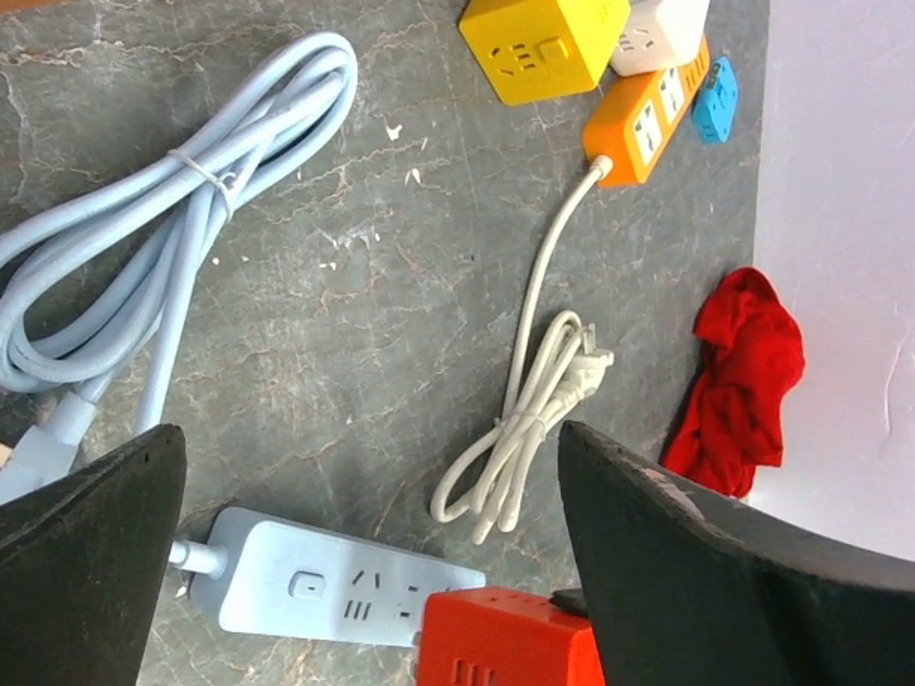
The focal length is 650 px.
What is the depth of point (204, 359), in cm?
25.5
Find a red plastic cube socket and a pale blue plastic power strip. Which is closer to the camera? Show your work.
Red plastic cube socket: pixel (510, 656), depth ~ 21.6 cm
Pale blue plastic power strip: pixel (323, 586), depth ~ 27.5 cm
Comparison: 21.6 < 27.5
Closer: red plastic cube socket
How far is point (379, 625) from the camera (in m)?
0.302
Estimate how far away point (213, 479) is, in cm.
26.3
